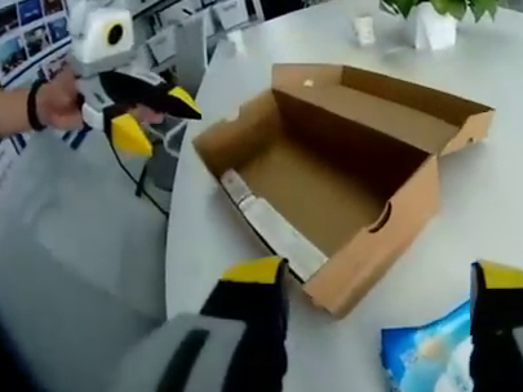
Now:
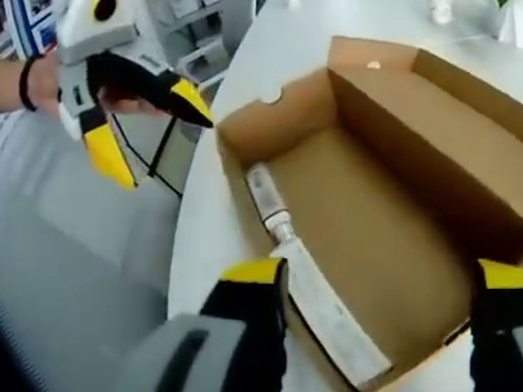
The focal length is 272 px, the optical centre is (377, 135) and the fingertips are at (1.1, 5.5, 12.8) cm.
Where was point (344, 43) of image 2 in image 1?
[282, 68]
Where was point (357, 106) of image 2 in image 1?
[298, 113]
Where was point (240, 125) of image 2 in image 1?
[211, 140]
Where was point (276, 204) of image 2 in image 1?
[246, 191]
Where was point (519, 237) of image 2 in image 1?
[418, 162]
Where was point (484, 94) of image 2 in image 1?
[398, 88]
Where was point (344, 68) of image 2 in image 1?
[285, 87]
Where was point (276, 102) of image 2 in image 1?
[236, 120]
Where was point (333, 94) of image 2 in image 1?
[278, 109]
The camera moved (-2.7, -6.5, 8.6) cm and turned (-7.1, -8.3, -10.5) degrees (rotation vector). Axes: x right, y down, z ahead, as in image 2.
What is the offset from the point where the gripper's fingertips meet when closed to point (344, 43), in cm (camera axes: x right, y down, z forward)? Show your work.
Match in image 1: (282, 68)
Lens distortion: too large to triangulate
Estimated depth ≈ 32.0 cm
Right of the camera ≈ -4.1 cm
Down from the camera ≈ -11.4 cm
Offset = (right, down, depth) - fingertips = (-4.1, -11.4, 32.0) - (1.1, 5.5, 12.8) = (-5.2, -16.9, 19.2) cm
Between the fingers? no
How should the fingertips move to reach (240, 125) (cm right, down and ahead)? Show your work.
Match in image 1: (211, 140)
Lens distortion: too large to triangulate
Estimated depth ≈ 28.1 cm
Right of the camera ≈ -15.5 cm
Down from the camera ≈ -1.1 cm
Offset = (right, down, depth) - fingertips = (-15.5, -1.1, 28.1) - (1.1, 5.5, 12.8) = (-16.6, -6.6, 15.3) cm
Between the fingers? no
